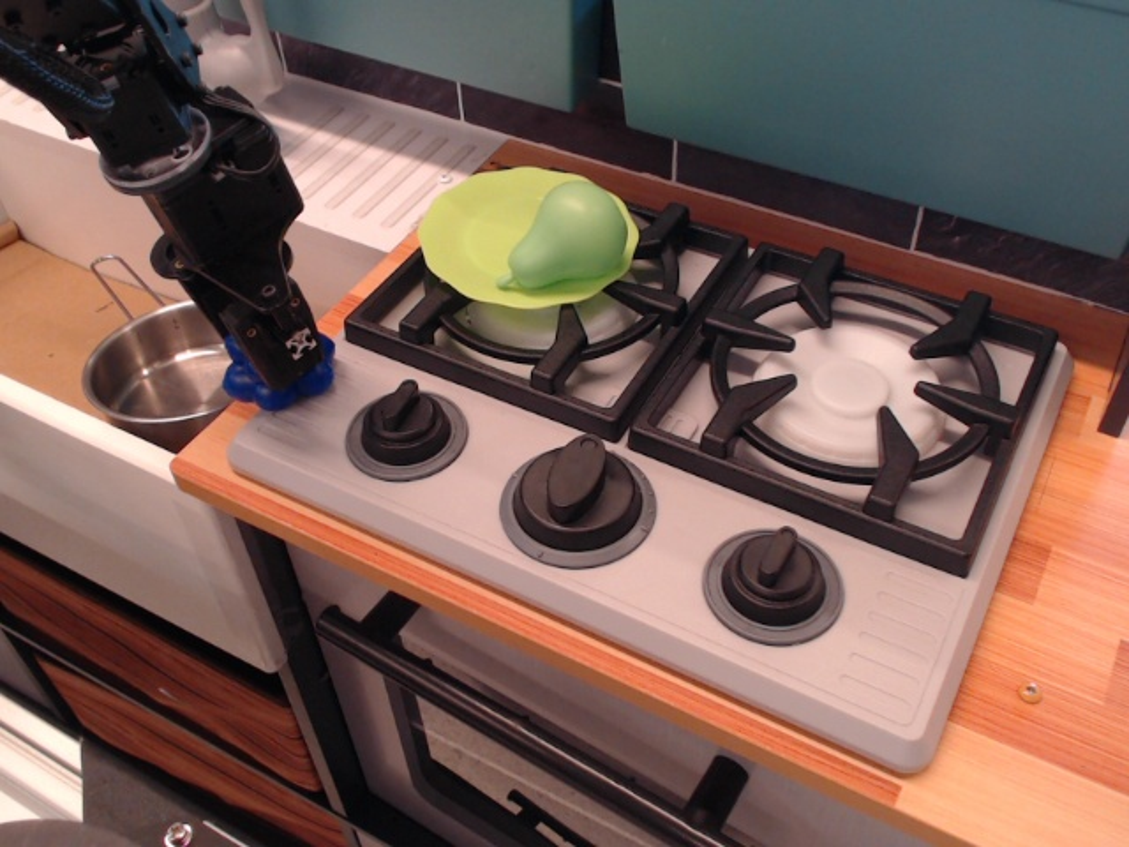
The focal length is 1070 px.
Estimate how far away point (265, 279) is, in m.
0.387
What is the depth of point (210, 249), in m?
0.388
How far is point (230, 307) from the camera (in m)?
0.455
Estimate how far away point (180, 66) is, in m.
0.339
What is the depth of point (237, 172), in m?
0.377
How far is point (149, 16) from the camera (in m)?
0.319
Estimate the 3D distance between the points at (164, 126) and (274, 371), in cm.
10.6
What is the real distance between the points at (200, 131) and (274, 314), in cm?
6.7
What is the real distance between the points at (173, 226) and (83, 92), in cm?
5.6
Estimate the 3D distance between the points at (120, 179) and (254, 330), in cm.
7.0
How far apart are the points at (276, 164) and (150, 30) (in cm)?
7.1
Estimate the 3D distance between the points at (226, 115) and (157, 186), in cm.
3.8
